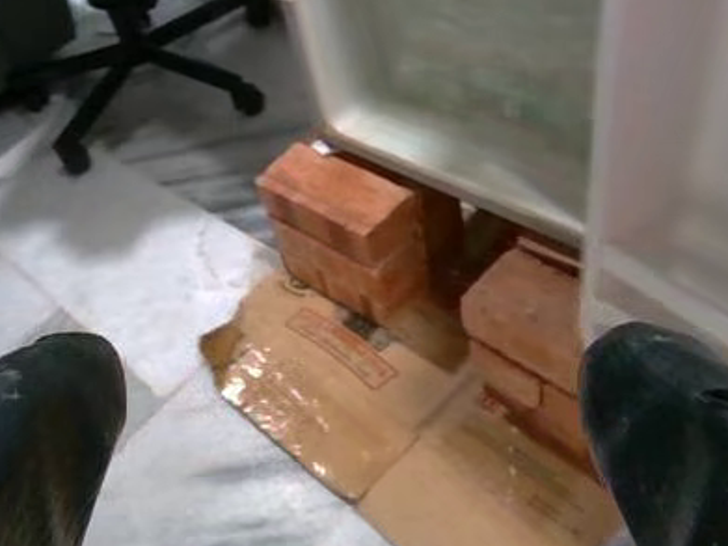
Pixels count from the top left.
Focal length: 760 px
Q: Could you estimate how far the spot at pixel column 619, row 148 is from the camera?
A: It's about 52.0 cm away.
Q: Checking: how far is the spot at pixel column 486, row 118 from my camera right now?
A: 92.4 cm, roughly.
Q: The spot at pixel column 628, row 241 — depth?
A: Roughly 59.5 cm.
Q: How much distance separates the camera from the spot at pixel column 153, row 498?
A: It's 95.6 cm away.
